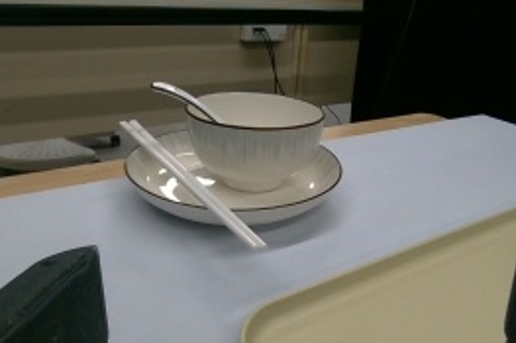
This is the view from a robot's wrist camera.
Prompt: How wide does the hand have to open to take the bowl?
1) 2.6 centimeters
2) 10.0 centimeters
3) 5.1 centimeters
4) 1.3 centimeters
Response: 2)

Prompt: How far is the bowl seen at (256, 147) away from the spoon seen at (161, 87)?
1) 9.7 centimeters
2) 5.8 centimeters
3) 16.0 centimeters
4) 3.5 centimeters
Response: 1)

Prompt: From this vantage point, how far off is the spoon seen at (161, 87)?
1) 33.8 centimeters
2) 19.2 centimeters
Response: 1)

